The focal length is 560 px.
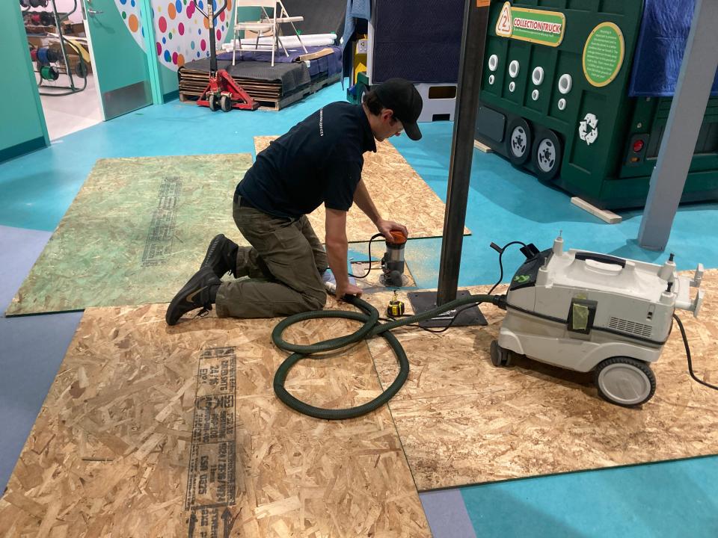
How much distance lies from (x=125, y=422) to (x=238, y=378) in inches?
19.4

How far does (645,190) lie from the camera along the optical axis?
4516 millimetres

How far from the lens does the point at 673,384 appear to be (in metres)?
2.54

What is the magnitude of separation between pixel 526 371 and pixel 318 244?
1431mm

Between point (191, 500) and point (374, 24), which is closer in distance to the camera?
point (191, 500)

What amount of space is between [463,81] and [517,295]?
3.34ft

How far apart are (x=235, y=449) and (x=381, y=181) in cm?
337

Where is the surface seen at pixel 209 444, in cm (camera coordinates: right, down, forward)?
(-58, 68, 216)

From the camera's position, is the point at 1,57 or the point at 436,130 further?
the point at 436,130

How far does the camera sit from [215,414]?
2.30m

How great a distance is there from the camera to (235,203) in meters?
2.98

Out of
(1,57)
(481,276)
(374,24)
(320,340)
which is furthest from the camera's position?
(374,24)

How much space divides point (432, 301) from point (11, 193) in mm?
3918

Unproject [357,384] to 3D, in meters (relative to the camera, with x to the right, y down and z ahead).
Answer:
(-0.01, 0.52, 2.50)

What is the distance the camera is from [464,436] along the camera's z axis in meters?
2.23

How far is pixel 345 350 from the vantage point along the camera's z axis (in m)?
2.74

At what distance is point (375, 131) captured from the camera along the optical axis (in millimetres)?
2648

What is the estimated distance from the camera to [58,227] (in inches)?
160

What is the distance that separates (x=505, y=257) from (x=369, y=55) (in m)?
3.92

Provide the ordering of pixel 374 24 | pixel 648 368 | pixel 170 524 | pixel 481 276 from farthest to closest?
pixel 374 24 > pixel 481 276 > pixel 648 368 > pixel 170 524

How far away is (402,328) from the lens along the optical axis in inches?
116

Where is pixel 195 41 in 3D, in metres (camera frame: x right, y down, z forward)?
(-2.68, -3.74, 9.16)

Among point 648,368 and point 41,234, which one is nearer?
point 648,368
